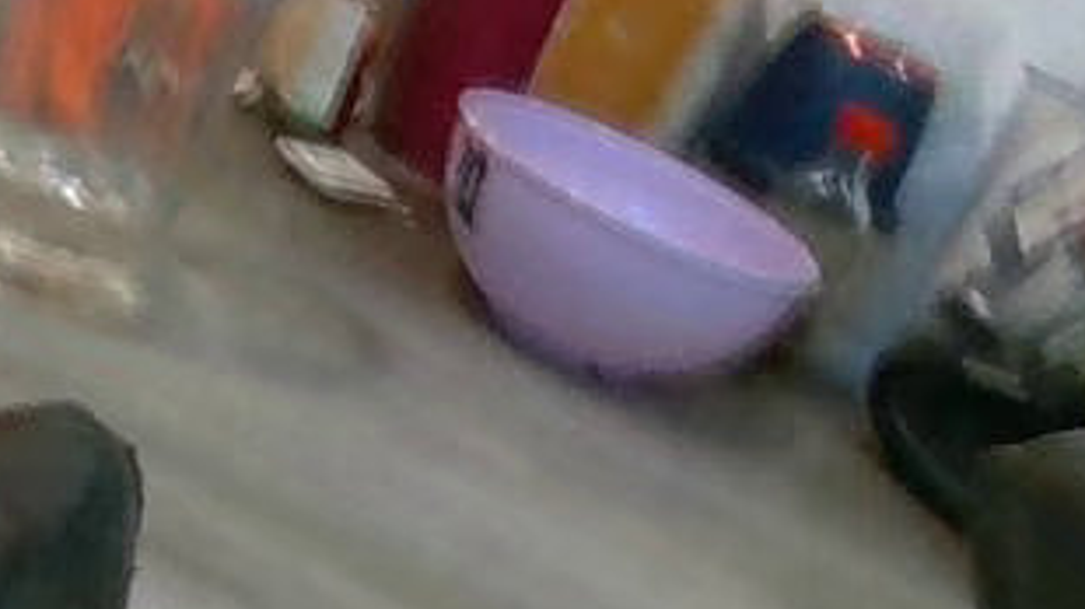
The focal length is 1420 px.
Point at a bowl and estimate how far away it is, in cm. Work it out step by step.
Location: (617, 257)
Opposite edges: (445, 185), (780, 329)
Size in pixels = sqrt((780 - 445)**2 + (329 - 185)**2) = 365 px
Actual size ~ 12.5 cm
Distance = focal length * actual size / size in pixels = 1420 * 12.5 / 365 = 48.6 cm
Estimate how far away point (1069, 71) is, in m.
0.603
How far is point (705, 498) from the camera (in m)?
0.431
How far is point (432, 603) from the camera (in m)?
0.312
